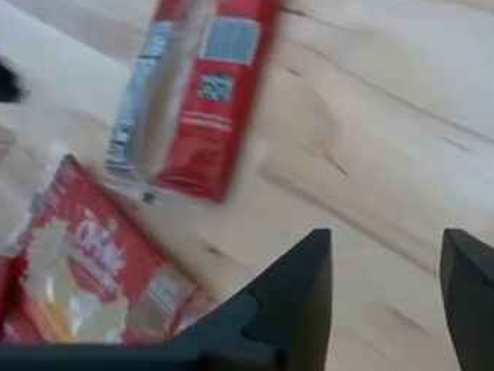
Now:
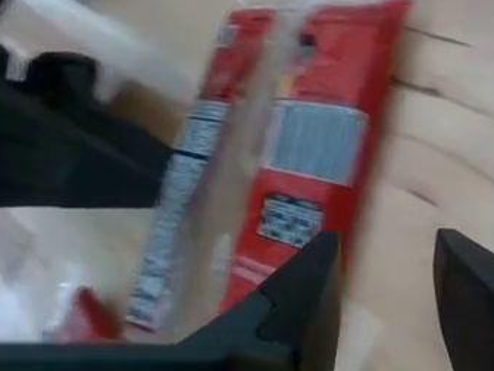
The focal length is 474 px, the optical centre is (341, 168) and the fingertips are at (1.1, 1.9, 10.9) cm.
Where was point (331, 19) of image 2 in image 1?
out of view
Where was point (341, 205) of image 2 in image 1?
[246, 75]
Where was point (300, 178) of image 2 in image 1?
[222, 62]
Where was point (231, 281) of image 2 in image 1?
[179, 126]
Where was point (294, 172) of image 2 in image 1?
[219, 59]
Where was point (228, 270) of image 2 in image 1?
[176, 120]
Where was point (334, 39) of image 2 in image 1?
out of view
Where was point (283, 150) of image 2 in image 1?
[211, 47]
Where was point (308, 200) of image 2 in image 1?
[227, 74]
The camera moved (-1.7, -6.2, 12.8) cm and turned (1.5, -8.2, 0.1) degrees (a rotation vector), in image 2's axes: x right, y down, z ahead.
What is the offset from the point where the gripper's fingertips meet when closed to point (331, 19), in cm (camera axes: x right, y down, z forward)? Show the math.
Same point in image 1: out of view, so can't triangulate
Estimated depth ≈ 19.2 cm
Right of the camera = (x - centre x) · depth / focal length = (331 - 341) · 19.2 / 474 = -0.4 cm
Down from the camera = (y - centre y) · depth / focal length = (19 - 168) · 19.2 / 474 = -6.0 cm
Offset = (right, down, depth) - fingertips = (-0.4, -6.0, 19.2) - (1.1, 1.9, 10.9) = (-1.5, -7.9, 8.3) cm
Between the fingers? no
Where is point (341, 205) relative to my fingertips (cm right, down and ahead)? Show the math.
Same point in image 1: (246, 75)
Lens distortion: small
With the camera's turn undone = (246, 75) rotated by (-1.5, 8.2, -0.1) degrees = (315, 89)
Parallax in y = 89 - 205 = -116 px
Pixels from centre = 89 - 168 = -79 px
Depth = (focal length · move down - pixels from centre · move ahead) / parallax = (474 · (-6.2) - (-79) · 12.8) / (-116) = (-2938.8 - (-1011.2)) / (-116) = -1927.6 / (-116) = 16.6 cm
Right of the camera = (x - centre x) · depth / focal length = (341 - 341) · 16.6 / 474 = 0.0 cm
Down from the camera = (y - centre y) · depth / focal length = (205 - 168) · 16.6 / 474 = 1.3 cm
Offset = (right, down, depth) - fingertips = (0.0, 1.3, 16.6) - (1.1, 1.9, 10.9) = (-1.1, -0.6, 5.7) cm
Between the fingers? no
